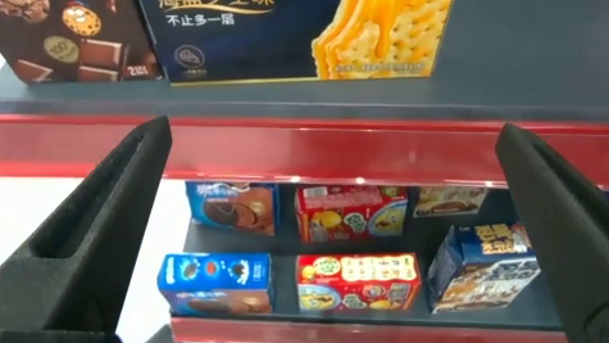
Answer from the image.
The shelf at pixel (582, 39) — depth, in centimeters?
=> 28.0 cm
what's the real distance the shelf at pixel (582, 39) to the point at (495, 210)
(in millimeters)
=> 372 mm
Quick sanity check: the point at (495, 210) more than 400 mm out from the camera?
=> yep
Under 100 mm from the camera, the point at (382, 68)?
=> nope
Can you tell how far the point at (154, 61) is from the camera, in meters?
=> 0.251 m
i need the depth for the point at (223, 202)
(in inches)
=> 23.7 in
